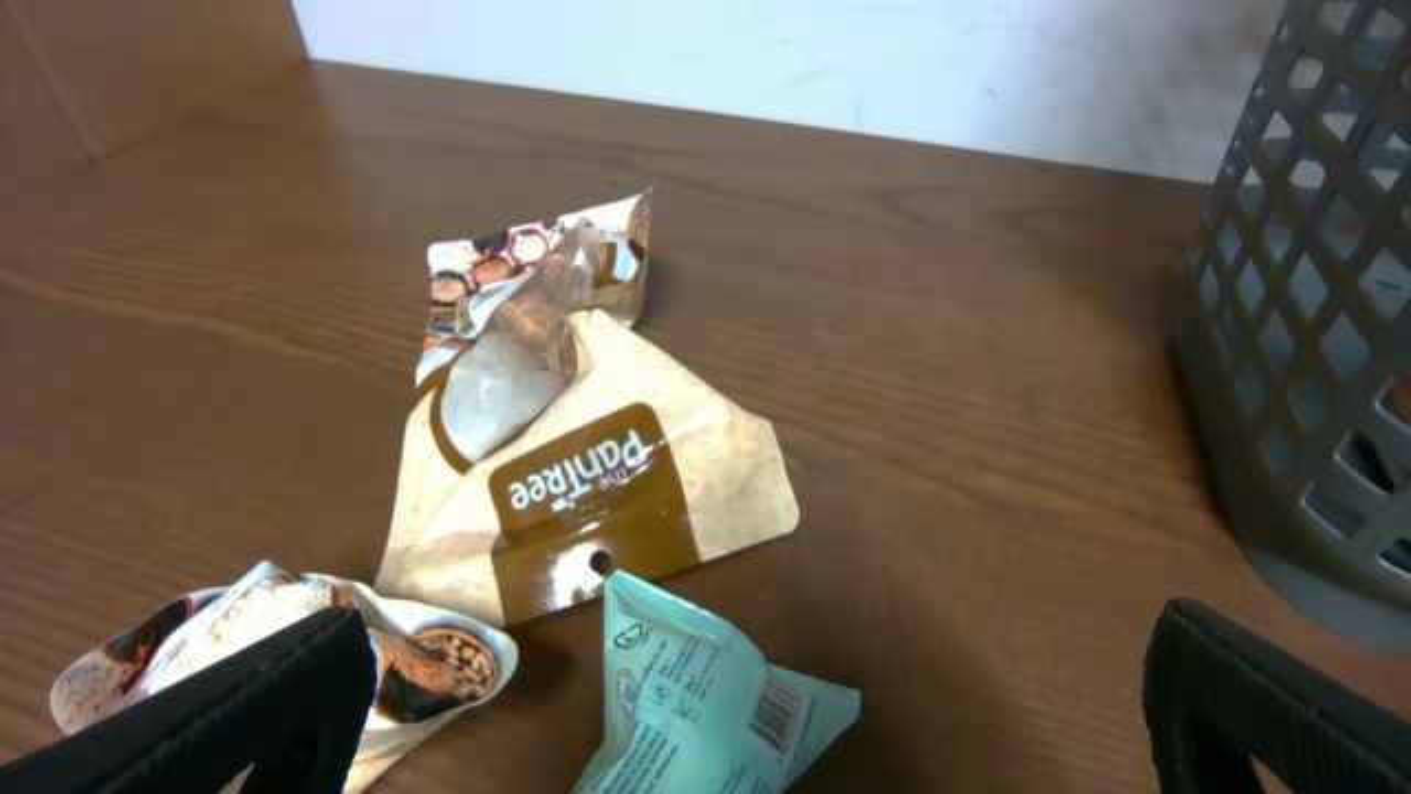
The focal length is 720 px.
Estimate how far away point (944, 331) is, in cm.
37.6
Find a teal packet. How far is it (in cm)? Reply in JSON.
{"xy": [722, 724], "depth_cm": 18.4}
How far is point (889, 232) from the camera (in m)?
0.449
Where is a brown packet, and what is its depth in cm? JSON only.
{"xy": [589, 466], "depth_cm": 26.3}
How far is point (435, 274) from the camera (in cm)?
37.9
